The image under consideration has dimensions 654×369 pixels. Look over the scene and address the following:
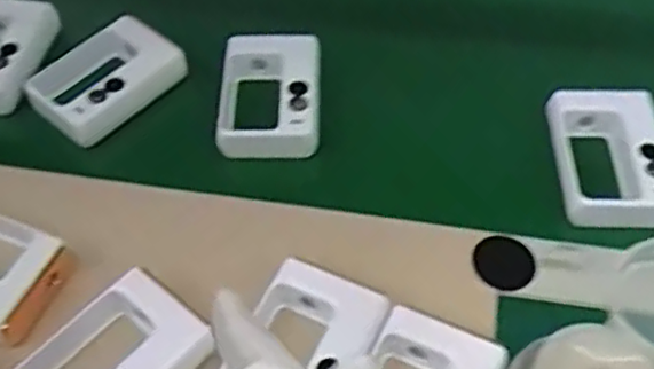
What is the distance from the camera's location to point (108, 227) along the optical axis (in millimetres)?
477

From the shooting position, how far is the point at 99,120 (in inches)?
21.01

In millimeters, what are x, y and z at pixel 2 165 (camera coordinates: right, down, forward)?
(-221, -13, 523)

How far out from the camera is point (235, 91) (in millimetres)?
570

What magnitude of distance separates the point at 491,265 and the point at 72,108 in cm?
30.2

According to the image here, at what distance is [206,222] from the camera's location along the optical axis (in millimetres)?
485

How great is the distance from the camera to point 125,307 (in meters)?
0.435

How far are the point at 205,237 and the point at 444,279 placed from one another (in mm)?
152

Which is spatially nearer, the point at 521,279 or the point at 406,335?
the point at 406,335

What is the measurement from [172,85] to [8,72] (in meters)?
0.119

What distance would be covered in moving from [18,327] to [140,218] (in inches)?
3.69

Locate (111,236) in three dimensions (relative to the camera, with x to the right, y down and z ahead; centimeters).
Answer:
(-13.4, 3.2, 47.6)

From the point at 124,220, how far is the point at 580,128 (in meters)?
0.309

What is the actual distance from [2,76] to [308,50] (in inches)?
8.77

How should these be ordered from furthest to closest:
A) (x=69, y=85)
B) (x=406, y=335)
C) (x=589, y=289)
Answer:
(x=69, y=85)
(x=589, y=289)
(x=406, y=335)

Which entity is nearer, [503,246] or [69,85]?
[503,246]

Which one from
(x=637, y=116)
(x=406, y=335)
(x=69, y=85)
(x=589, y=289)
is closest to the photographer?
(x=406, y=335)

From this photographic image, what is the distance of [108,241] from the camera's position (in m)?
0.474

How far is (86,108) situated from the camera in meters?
0.526

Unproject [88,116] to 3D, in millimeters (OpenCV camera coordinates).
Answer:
(-164, -47, 528)

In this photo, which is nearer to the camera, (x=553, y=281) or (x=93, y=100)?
(x=553, y=281)

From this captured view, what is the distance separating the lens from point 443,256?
0.475m

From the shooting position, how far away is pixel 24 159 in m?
0.535
